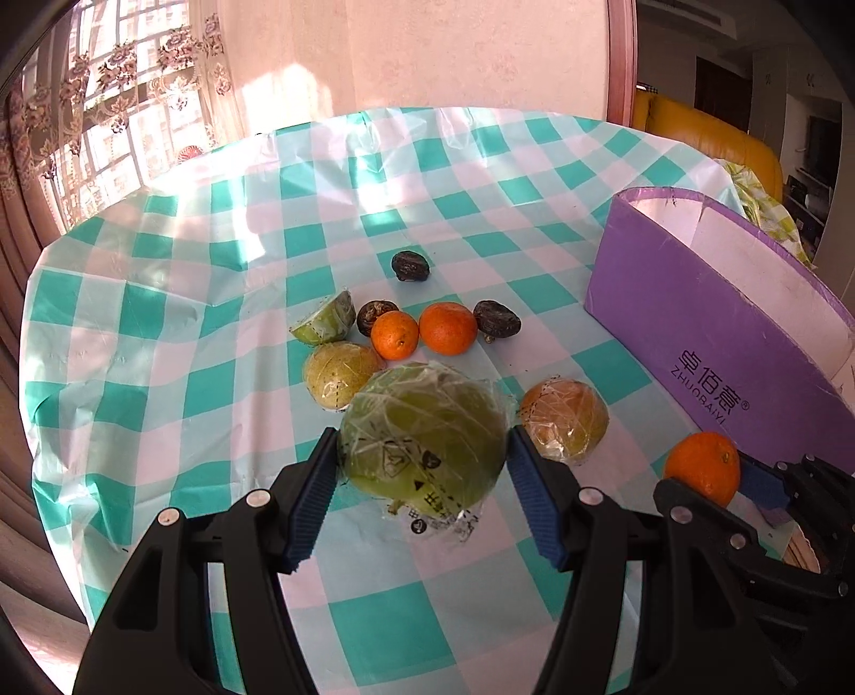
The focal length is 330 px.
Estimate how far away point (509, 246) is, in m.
0.389
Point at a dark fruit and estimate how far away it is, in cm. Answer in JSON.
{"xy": [497, 322], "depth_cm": 25.3}
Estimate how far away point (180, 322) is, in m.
0.301
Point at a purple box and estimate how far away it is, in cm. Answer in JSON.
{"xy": [681, 266], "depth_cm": 16.9}
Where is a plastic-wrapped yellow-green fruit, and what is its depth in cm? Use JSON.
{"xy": [422, 430], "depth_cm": 9.1}
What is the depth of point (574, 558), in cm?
6.0
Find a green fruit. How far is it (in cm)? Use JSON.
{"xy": [327, 324], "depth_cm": 24.6}
